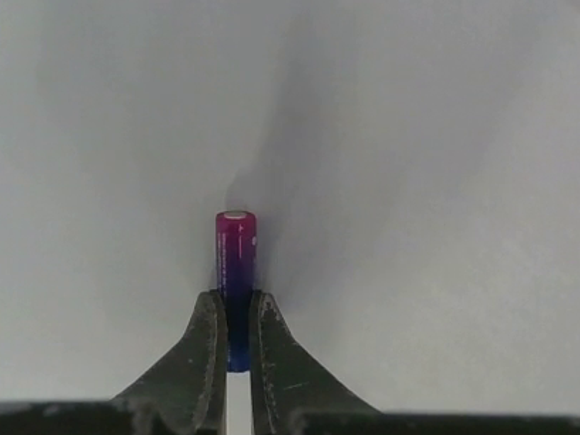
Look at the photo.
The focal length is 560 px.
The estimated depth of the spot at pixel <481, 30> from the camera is 12.7 cm.
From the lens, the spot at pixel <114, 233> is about 14.9 cm away.
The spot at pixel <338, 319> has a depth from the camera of 14.8 cm.
